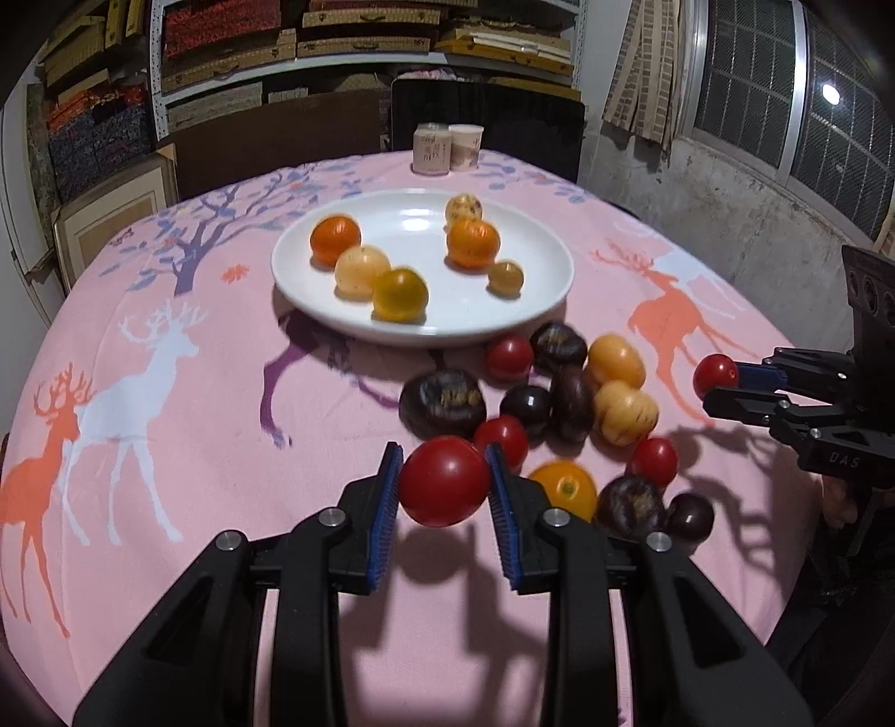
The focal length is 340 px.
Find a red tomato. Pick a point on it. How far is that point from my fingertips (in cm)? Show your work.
Where the fingertips would meet: at (441, 458), depth ≈ 13.1 cm
Red tomato: at (446, 478), depth ≈ 10.2 cm
Ahead = object depth − fingertip depth = 10.2 − 13.1 = -2.9 cm
Right of the fingertips ≈ 0.1 cm
Down from the fingertips ≈ -0.1 cm
Distance = √(ahead² + right² + down²) = √((-2.9)² + 0.1² + (-0.1)²) = 2.9 cm
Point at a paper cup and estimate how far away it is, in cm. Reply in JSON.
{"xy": [464, 135], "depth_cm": 50.5}
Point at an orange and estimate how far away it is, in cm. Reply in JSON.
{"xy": [474, 241], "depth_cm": 27.3}
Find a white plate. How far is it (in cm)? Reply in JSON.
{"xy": [399, 220], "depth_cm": 35.4}
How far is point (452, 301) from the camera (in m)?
0.264
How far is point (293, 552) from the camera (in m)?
0.063
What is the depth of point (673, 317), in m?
0.286
